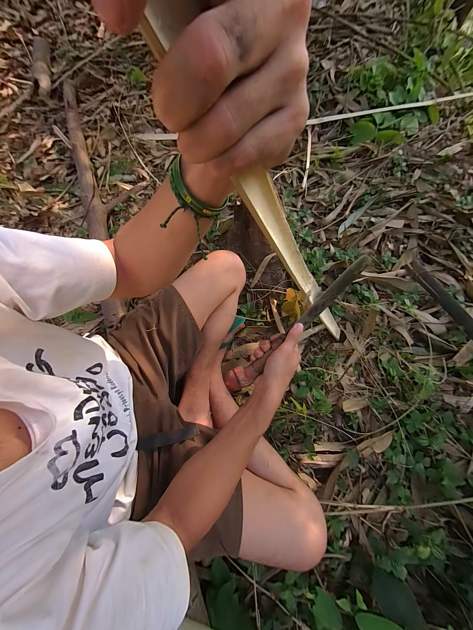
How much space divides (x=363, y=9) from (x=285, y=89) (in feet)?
6.185

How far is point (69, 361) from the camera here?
314 millimetres

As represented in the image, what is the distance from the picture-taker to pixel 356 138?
37.77 inches

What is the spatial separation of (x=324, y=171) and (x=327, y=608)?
4.325ft

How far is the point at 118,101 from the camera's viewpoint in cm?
109.5

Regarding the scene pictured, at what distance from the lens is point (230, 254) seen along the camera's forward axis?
0.553 meters

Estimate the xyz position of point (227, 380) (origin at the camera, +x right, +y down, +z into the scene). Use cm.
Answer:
(-1.5, 11.3, 37.3)

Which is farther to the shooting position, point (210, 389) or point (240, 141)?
point (210, 389)

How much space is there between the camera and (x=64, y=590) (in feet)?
0.547

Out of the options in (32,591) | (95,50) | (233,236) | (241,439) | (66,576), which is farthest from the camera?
(95,50)

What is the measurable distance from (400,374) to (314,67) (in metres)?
1.510

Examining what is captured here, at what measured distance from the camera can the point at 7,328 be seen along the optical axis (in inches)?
8.89

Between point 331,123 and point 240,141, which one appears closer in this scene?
point 240,141

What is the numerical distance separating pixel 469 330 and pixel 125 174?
1308mm

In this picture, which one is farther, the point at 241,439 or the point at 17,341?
the point at 241,439

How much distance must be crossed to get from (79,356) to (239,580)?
639mm

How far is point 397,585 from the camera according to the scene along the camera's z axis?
0.533m

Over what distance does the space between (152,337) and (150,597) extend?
37.0 centimetres

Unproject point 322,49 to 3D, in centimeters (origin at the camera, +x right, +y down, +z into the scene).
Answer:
(43.3, -134.5, 110.5)

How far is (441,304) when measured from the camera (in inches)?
27.23

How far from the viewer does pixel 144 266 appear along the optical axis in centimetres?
27.8

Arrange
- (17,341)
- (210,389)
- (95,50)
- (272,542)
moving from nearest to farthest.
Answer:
1. (17,341)
2. (272,542)
3. (210,389)
4. (95,50)

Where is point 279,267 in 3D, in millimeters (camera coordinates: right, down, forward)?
(133, -147, 676)
